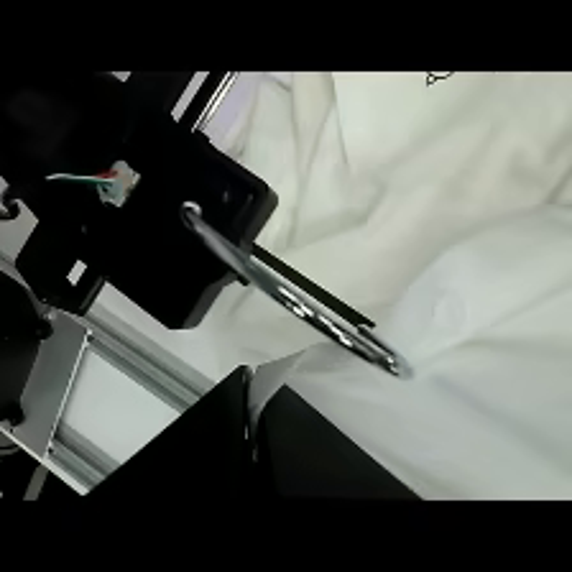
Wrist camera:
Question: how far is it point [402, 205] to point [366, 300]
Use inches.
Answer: 3

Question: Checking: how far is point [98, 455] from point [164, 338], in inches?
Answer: 6

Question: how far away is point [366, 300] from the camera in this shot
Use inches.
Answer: 16

